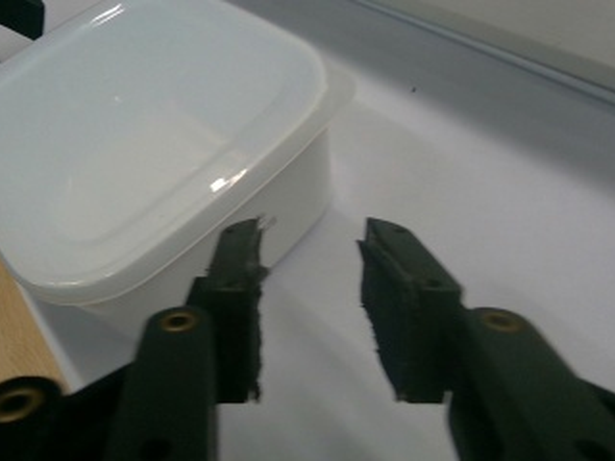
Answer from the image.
(1) What is the true 3D distance from the spot at pixel 356,41 to the box located at 129,135?
[1] 4cm
[2] 15cm
[3] 31cm
[4] 8cm
Solution: [2]
(2) is the box located at 129,135 nearer to camera compared to the spot at pixel 562,120
[1] No
[2] Yes
Solution: [2]
(3) What's the depth of the spot at pixel 327,24 in this frame?
[1] 13cm
[2] 25cm
Solution: [2]
(4) Is the spot at pixel 310,121 or the spot at pixel 516,106 the nearer one?
[1] the spot at pixel 310,121
[2] the spot at pixel 516,106
Solution: [1]
(5) I'd like the distance from the camera to the spot at pixel 168,22.
[1] 8cm
[2] 4cm
[3] 16cm
Solution: [3]
(6) Find the real distance, not the image one, between the spot at pixel 168,22 and the spot at pixel 35,369.
[1] 22cm
[2] 16cm
Solution: [2]
